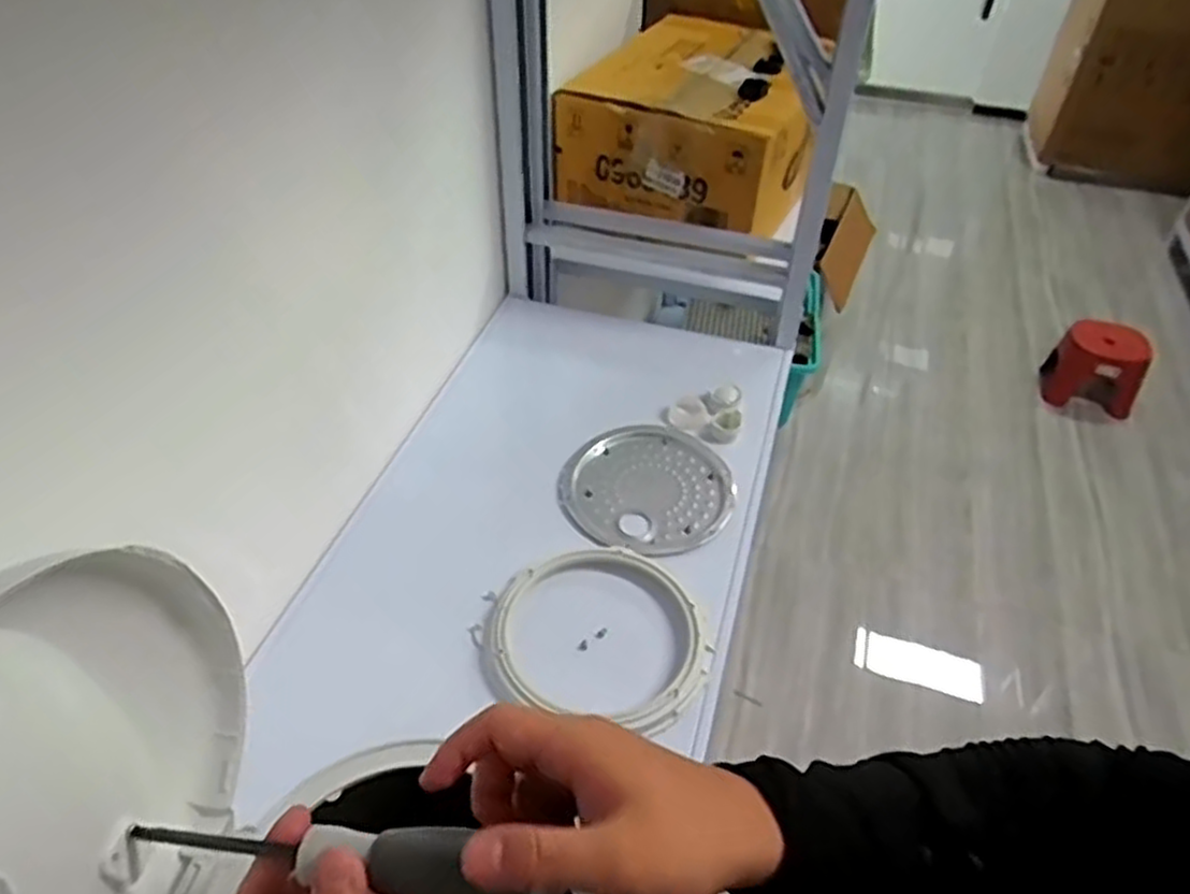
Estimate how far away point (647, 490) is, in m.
0.86
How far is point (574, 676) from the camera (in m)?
0.71
